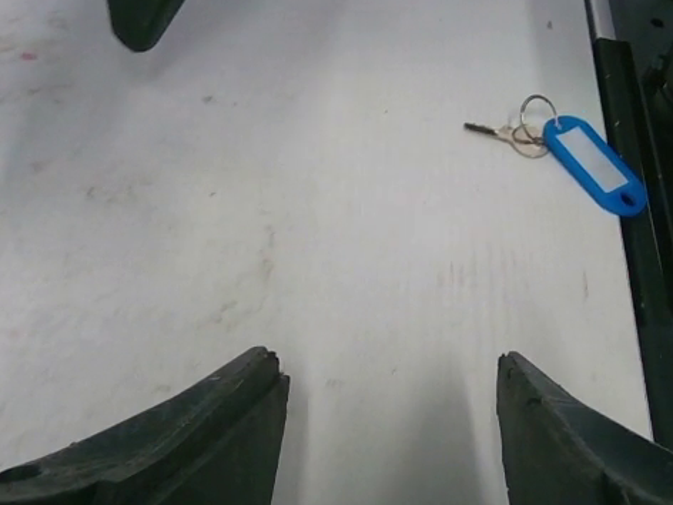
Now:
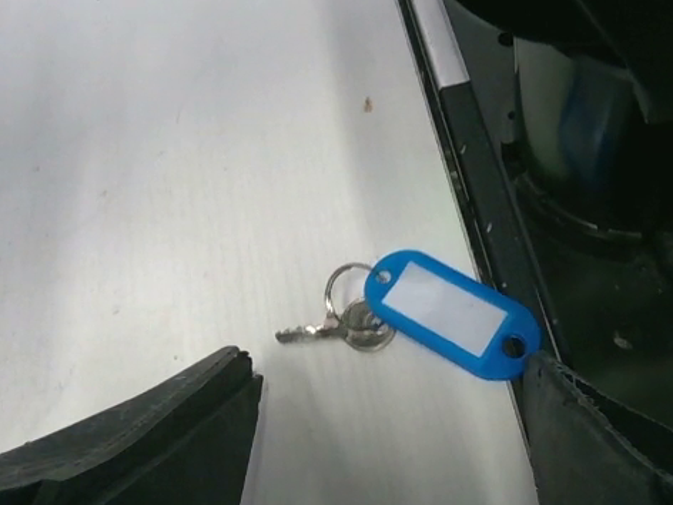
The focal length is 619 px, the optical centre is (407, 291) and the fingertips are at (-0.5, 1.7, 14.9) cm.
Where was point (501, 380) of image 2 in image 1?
[615, 213]
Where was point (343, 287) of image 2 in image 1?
[528, 113]
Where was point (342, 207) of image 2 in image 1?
[528, 73]
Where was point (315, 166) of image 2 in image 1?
[511, 44]
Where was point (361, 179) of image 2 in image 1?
[540, 64]
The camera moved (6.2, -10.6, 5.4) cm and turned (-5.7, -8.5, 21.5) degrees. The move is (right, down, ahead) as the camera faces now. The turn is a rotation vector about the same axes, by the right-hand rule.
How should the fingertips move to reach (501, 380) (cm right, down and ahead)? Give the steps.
In image 1: (615, 213)
Lens distortion: small
Without the rotation = (615, 213) rotated by (5.7, 8.5, -21.5) degrees = (668, 49)
Disparity in y = 49 − 380 = -331 px
Pixels from centre = 49 − 291 = -242 px
Depth = (focal length × move down − pixels from centre × move ahead) / disparity = (619 × (-10.6) − (-242) × 5.4) / (-331) = (-6561.4 − (-1306.8)) / (-331) = -5254.6 / (-331) = 15.9 cm
Right of the camera = (x − centre x) × depth / focal length = (501 − 407) × 15.9 / 619 = 2.4 cm
Down from the camera = (y − centre y) × depth / focal length = (380 − 291) × 15.9 / 619 = 2.3 cm
Offset = (right, down, depth) − fingertips = (2.4, 2.3, 15.9) − (-0.5, 1.7, 14.9) = (2.9, 0.6, 1.0) cm
Between the fingers? maybe
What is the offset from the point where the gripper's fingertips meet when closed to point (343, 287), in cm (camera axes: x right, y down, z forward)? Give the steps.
In image 1: (528, 113)
Lens distortion: small
Without the rotation = (528, 113) rotated by (5.7, 8.5, -21.5) degrees = (539, -14)
Disparity in y = -14 − 287 = -301 px
Pixels from centre = -14 − 291 = -305 px
Depth = (focal length × move down − pixels from centre × move ahead) / disparity = (619 × (-10.6) − (-305) × 5.4) / (-301) = (-6561.4 − (-1647)) / (-301) = -4914.4 / (-301) = 16.3 cm
Right of the camera = (x − centre x) × depth / focal length = (343 − 407) × 16.3 / 619 = -1.7 cm
Down from the camera = (y − centre y) × depth / focal length = (287 − 291) × 16.3 / 619 = -0.1 cm
Offset = (right, down, depth) − fingertips = (-1.7, -0.1, 16.3) − (-0.5, 1.7, 14.9) = (-1.2, -1.8, 1.4) cm
Between the fingers? no
